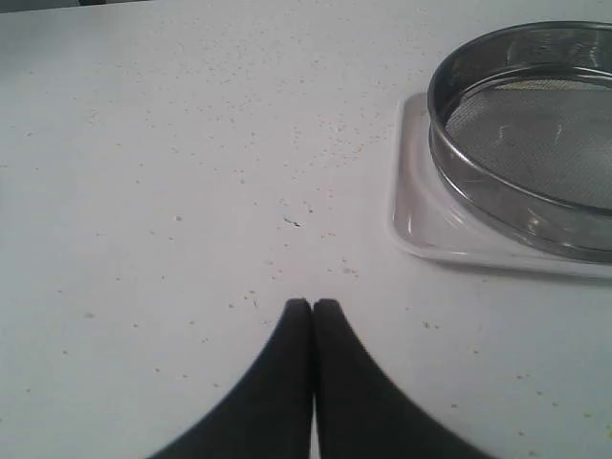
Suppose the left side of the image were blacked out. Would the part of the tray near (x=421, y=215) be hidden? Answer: no
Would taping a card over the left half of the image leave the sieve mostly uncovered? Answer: yes
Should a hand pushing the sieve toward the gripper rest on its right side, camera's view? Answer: yes
